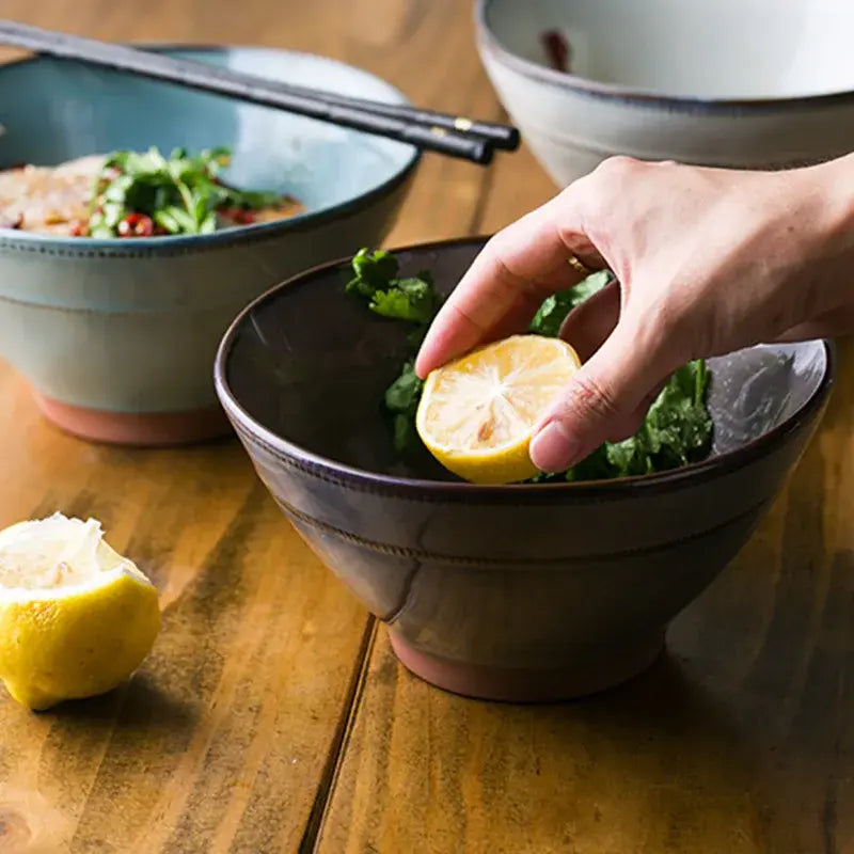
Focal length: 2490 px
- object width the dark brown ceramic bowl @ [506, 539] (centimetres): 16.6
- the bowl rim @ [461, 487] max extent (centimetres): 18.4
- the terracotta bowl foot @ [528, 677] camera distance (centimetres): 82.7
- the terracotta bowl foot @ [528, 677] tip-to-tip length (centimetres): 8.3
